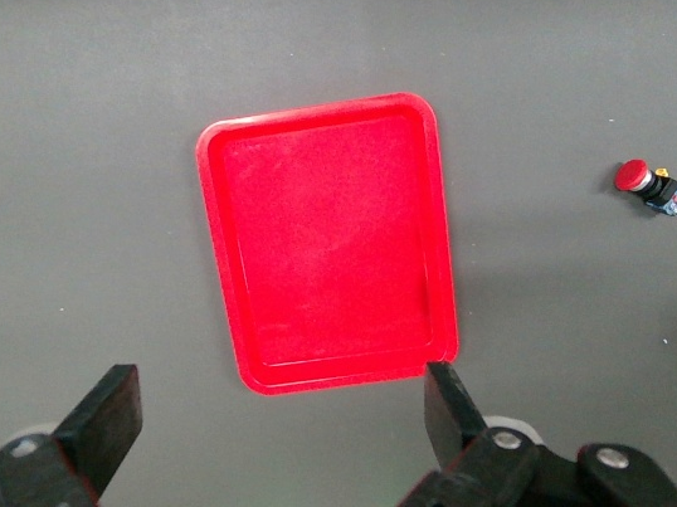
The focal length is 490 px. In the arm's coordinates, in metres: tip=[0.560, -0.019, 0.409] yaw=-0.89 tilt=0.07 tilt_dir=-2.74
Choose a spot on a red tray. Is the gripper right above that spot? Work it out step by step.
Red tray: pixel (326, 195)
Where the gripper would land: (313, 206)
Offset right in the image ≈ 0.016 m
Offset up in the image ≈ 0.013 m
Image right, in the arm's axes = (cos(yaw), sin(yaw)) = (cos(-0.89), sin(-0.89)) = (0.629, -0.777)
Image up, in the arm's axes = (-sin(yaw), cos(yaw)) = (0.777, 0.629)
Move = offset right × image right + offset up × image up = 0.016 × (0.629, -0.777) + 0.013 × (0.777, 0.629) = (0.020, -0.004) m
New position = tip + move = (0.560, -0.019) + (0.020, -0.004) = (0.580, -0.023) m
Distance to move = √(0.020² + (-0.004)²) = 0.02040 m
Lined up (within 0.02 m)? 0.02040 ≥ 0.02, so no
